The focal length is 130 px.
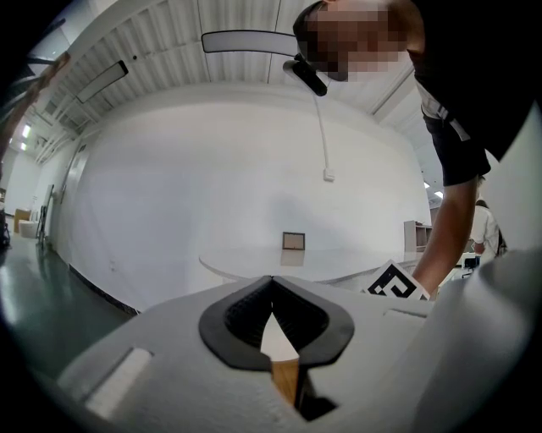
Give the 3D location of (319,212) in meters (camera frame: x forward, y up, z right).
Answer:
(0.945, 0.019, 0.370)

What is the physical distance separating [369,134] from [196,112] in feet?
6.789

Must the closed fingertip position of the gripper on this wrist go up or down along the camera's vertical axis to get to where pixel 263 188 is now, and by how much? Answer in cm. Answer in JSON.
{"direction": "up", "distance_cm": 25.2}

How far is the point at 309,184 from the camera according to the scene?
0.979m

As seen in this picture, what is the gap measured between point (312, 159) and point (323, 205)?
0.417 meters

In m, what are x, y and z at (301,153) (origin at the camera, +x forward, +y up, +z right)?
(1.030, 0.537, 0.264)

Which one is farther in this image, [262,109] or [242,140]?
[262,109]

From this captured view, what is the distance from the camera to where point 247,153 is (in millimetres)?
964

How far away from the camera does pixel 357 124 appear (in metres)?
1.260

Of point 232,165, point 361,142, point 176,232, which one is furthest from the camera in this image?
point 361,142

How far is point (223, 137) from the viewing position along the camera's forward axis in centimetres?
97.1

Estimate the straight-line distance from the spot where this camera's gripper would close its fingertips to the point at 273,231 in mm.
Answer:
764

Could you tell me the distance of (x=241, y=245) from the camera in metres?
0.823

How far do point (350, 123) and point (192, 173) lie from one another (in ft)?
6.006

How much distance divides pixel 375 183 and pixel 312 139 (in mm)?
806

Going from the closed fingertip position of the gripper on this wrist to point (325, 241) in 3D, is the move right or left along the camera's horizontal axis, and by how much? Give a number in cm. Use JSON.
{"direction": "right", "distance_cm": 39.9}

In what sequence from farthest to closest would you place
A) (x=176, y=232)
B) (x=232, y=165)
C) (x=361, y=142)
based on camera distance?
(x=361, y=142)
(x=232, y=165)
(x=176, y=232)

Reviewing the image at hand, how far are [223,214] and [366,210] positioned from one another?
1.217 metres

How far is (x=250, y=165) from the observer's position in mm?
946

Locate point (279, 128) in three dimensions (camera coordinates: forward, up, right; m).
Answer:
(1.057, 0.806, 0.079)

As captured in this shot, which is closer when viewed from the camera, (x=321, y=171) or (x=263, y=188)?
(x=263, y=188)

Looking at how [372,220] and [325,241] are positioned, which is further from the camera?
[372,220]

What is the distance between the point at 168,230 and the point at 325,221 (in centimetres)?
117.1

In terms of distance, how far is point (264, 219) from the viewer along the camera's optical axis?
34.61 inches

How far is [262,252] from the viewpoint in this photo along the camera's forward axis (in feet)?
2.730

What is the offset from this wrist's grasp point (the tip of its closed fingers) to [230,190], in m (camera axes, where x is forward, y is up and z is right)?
(0.777, 0.230, -0.301)

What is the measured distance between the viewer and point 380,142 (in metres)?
1.271
